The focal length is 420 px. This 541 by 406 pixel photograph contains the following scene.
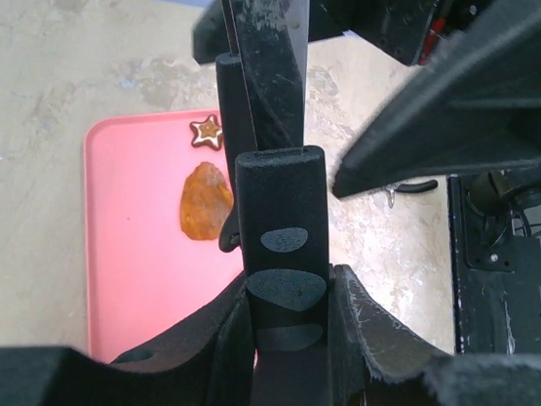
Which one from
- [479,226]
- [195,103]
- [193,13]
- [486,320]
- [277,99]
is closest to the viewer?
[277,99]

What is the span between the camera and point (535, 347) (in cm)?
47.2

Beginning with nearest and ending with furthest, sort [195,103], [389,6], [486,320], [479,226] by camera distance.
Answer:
[389,6] → [486,320] → [479,226] → [195,103]

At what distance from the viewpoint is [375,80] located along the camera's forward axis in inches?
24.21

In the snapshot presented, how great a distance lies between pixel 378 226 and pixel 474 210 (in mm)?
130

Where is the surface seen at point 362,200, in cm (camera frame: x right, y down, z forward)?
(12.1, -0.3, 53.8)

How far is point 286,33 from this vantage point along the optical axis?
0.350 ft

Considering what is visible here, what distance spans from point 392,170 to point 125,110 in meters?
0.512

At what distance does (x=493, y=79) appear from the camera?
0.106 m

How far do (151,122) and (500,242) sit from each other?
0.478 m

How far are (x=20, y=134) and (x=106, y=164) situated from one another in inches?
4.32

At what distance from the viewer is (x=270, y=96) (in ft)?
0.363

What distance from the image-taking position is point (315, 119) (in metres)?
0.581

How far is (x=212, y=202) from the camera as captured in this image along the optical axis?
49.7cm

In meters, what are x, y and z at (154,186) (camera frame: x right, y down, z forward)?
(-0.137, -0.019, 0.523)

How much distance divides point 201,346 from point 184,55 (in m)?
0.583

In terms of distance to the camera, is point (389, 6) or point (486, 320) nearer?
point (389, 6)

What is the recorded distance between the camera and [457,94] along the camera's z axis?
0.103 metres

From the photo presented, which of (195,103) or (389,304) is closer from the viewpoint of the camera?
(389,304)

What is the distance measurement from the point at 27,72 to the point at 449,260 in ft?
1.946

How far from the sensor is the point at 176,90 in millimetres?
580

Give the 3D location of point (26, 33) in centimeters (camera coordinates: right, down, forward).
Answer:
(-32.1, -22.5, 59.6)

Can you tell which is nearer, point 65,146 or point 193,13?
point 65,146
